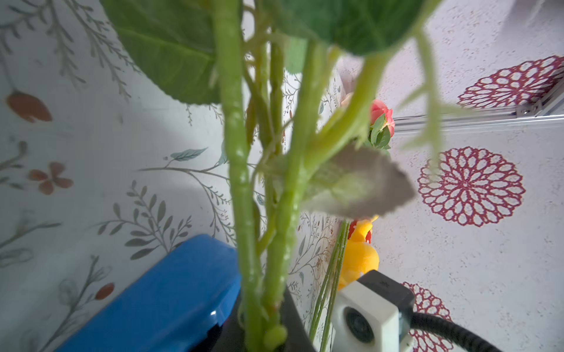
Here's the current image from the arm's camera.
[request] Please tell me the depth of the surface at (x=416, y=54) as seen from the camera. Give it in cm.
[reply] 40.9 cm.
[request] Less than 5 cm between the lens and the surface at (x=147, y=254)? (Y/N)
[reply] N.
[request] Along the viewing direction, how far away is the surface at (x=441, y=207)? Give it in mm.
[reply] 562 mm.
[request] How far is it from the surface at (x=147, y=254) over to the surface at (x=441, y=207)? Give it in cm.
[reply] 72.5 cm.
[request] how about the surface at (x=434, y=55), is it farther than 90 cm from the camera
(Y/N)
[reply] N.
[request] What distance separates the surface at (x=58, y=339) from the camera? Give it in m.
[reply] 0.077 m.
